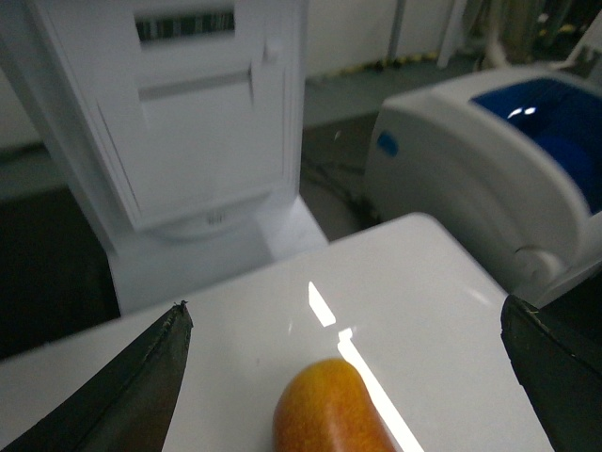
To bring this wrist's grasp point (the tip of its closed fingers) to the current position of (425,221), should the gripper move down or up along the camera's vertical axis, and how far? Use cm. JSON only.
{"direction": "up", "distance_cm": 3.5}

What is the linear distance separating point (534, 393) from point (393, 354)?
182 mm

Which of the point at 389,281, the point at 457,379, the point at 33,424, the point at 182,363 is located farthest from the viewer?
the point at 389,281

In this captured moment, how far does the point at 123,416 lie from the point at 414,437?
7.86 inches

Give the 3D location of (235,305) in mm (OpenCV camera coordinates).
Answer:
(-54, 52, 277)

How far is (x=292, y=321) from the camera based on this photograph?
0.273m

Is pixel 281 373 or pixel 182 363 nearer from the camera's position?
pixel 182 363

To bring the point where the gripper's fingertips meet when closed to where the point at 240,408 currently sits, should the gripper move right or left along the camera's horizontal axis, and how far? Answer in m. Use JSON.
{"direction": "left", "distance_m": 0.050}

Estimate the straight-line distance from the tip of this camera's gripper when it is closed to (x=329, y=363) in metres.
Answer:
0.137

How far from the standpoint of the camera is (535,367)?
86 millimetres

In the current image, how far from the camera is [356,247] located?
1.075 feet

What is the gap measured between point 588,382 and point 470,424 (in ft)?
0.632

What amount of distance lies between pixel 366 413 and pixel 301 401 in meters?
0.035

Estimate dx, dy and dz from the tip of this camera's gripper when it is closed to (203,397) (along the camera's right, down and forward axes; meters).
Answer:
(-0.072, 0.075, 0.126)

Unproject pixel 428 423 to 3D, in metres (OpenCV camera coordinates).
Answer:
(0.073, 0.116, 0.232)

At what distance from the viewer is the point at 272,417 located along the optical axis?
21.9 centimetres

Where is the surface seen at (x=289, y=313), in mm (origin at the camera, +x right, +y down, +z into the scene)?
(-15, 58, 277)

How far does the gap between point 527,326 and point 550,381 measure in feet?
0.041

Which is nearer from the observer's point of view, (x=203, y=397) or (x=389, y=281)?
(x=203, y=397)

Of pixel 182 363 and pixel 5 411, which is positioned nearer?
pixel 182 363

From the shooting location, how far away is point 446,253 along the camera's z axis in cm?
33.4

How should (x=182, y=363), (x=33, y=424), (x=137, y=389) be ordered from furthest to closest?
(x=33, y=424) → (x=182, y=363) → (x=137, y=389)

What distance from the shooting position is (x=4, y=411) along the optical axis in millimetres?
216

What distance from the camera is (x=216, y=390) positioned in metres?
0.230

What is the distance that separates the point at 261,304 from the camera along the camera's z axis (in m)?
0.280

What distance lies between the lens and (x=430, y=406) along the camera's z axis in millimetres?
240

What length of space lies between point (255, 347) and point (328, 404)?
0.075 meters
